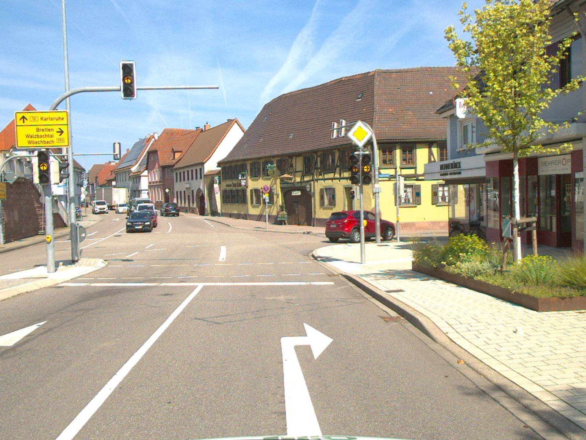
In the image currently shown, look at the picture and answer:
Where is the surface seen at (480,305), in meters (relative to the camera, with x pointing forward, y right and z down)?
(8.97, 2.82, 1.23)

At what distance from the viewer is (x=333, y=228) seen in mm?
31270

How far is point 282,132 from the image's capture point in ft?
184

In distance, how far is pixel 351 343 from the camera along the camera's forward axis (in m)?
7.24

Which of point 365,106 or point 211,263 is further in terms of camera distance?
point 365,106

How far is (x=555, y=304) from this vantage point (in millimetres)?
8797

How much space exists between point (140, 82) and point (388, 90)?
33.5 metres

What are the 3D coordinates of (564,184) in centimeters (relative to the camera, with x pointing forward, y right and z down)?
(1584, 720, -89)

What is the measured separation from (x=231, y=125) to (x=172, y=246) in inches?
1802

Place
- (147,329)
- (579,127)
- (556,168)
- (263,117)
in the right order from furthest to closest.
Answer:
(263,117), (556,168), (579,127), (147,329)

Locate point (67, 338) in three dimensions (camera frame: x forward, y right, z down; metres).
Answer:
(7.58, -2.91, 1.46)

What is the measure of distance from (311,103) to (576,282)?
47205 millimetres

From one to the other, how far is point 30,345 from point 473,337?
17.9 feet

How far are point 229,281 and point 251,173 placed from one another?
44.4 meters

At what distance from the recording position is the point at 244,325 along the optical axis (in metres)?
8.42

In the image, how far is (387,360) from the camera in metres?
6.34

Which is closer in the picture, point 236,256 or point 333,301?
point 333,301

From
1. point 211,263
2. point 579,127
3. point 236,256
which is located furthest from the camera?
point 236,256

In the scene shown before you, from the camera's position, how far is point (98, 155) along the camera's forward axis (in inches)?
1436

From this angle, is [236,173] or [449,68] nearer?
[449,68]

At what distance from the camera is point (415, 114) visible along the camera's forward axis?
46448 millimetres

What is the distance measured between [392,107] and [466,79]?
118 feet

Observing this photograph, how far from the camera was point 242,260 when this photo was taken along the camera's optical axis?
2115cm
